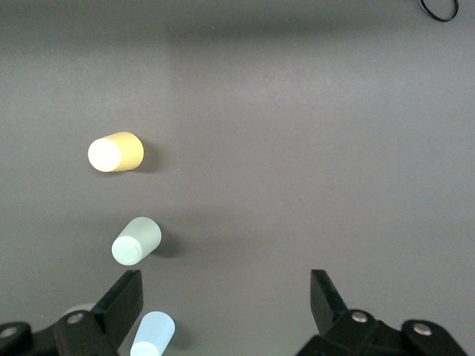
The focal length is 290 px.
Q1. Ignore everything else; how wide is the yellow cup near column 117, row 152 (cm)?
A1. 6.4 cm

